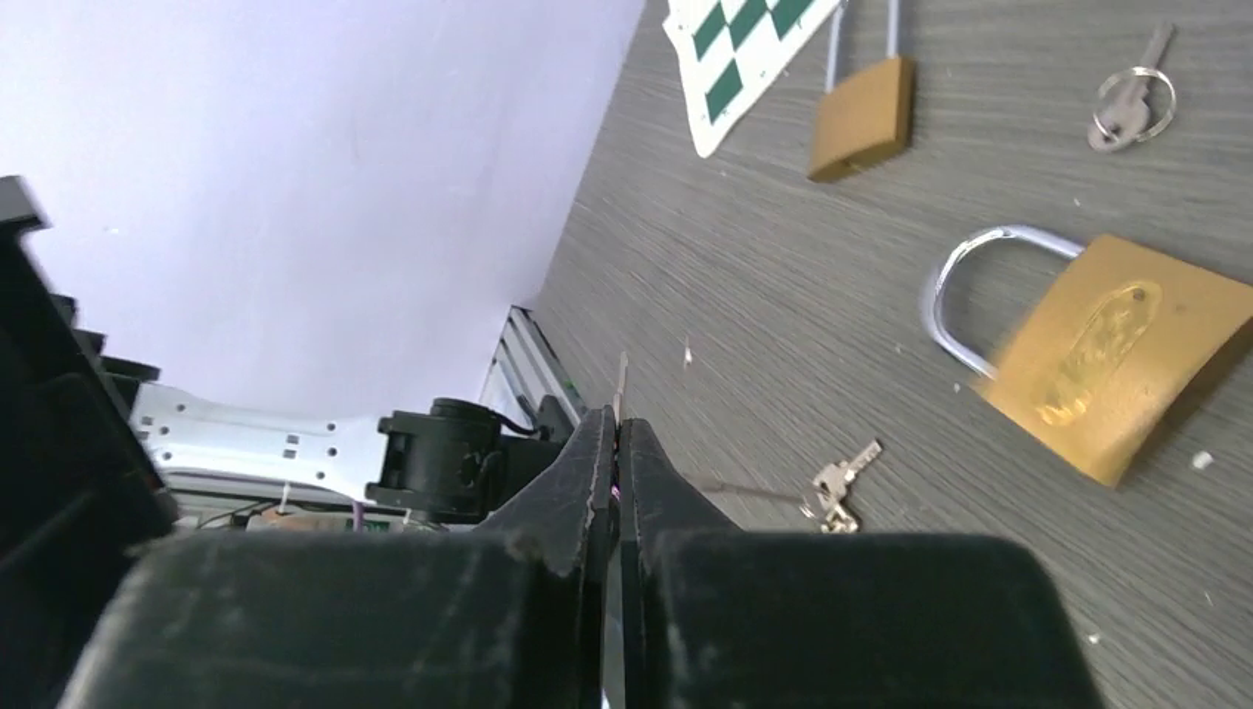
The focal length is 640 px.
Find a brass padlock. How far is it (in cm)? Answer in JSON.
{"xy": [1141, 321], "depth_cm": 18.6}
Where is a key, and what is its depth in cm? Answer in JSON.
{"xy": [1125, 114], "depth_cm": 21.6}
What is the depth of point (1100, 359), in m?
0.193
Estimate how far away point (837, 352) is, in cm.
31.2
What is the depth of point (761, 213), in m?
0.390
